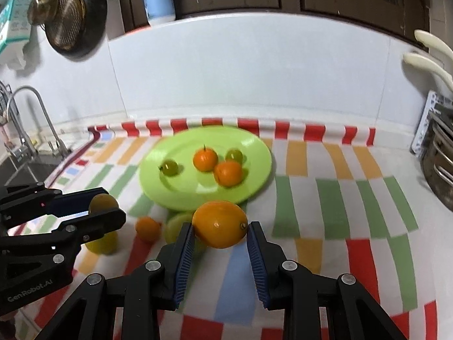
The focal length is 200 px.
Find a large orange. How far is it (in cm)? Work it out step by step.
Position in the image: (218, 222)
Endpoints: (192, 224), (247, 224)
Size in pixels = 247 - 192 = 55 px
Real size ≈ 3.3 cm
Distance from the camera = focal length × real size / size in pixels = 200 × 3.3 / 55 = 12.0 cm
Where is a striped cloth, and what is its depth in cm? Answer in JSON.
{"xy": [333, 204], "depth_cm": 25.4}
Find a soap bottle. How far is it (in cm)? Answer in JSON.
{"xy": [164, 4], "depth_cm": 28.1}
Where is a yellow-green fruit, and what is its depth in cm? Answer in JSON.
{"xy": [173, 226], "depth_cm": 20.7}
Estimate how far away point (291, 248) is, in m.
0.214
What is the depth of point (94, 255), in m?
0.220
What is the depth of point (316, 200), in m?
0.265
